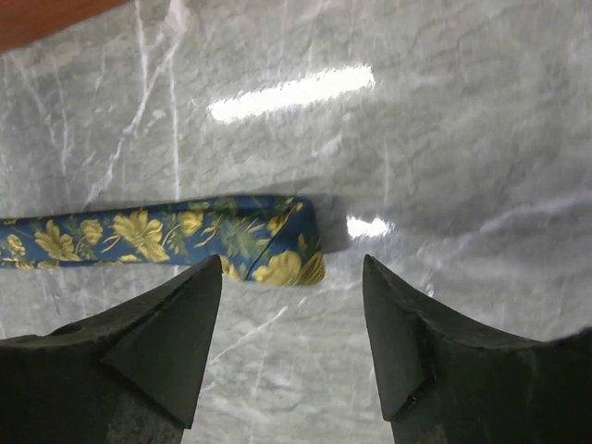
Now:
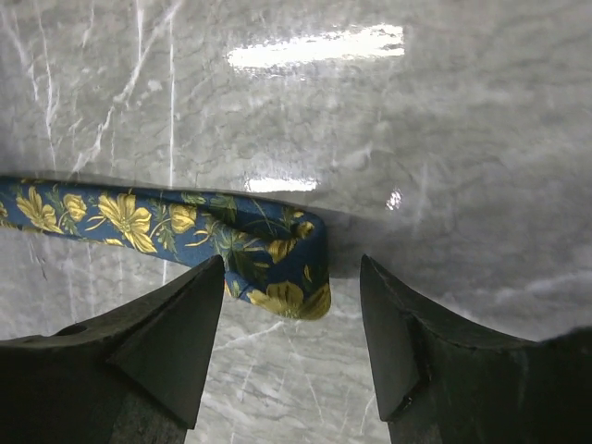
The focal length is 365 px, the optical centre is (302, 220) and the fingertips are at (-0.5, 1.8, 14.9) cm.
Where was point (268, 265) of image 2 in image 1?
[269, 239]
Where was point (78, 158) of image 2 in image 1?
[91, 189]
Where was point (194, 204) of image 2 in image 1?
[200, 209]
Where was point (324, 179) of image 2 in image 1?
[307, 169]
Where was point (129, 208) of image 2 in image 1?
[142, 222]
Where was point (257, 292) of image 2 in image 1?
[262, 268]
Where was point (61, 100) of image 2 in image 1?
[75, 139]
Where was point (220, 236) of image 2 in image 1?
[226, 225]
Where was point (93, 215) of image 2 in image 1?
[109, 236]
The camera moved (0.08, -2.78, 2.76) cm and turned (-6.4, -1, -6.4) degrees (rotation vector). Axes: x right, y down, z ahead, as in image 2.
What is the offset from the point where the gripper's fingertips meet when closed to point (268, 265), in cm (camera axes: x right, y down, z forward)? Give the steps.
Same point in image 1: (269, 239)
Lens distortion: small
Without the rotation = (269, 239) rotated by (6.4, 1, 6.4) degrees = (276, 195)
Shift in y = 195 - 265 = -70 px
Pixels from centre = 195 - 220 = -25 px
Depth = (focal length * move down - pixels from centre * move ahead) / shift = (365 * (-2.78) - (-25) * 2.76) / (-70) = (-1014.7 - (-69)) / (-70) = -945.7 / (-70) = 13.5 cm
Right of the camera = (x - centre x) * depth / focal length = (268 - 302) * 13.5 / 365 = -1.3 cm
Down from the camera = (y - centre y) * depth / focal length = (265 - 220) * 13.5 / 365 = 1.7 cm
Offset = (right, down, depth) - fingertips = (-1.3, 1.7, 13.5) - (-0.5, 1.8, 14.9) = (-0.8, -0.1, -1.4) cm
Between the fingers? maybe
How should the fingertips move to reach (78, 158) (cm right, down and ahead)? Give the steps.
Same point in image 1: (91, 189)
Lens distortion: small
Without the rotation = (91, 189) rotated by (6.4, 1, 6.4) degrees = (102, 125)
Shift in y = 125 - 158 = -33 px
Pixels from centre = 125 - 220 = -95 px
Depth = (focal length * move down - pixels from centre * move ahead) / shift = (365 * (-2.78) - (-95) * 2.76) / (-33) = (-1014.7 - (-262.2)) / (-33) = -752.5 / (-33) = 22.8 cm
Right of the camera: about -14.2 cm
Down from the camera: about -3.9 cm
Offset = (right, down, depth) - fingertips = (-14.2, -3.9, 22.8) - (-0.5, 1.8, 14.9) = (-13.7, -5.7, 7.9) cm
Between the fingers? no
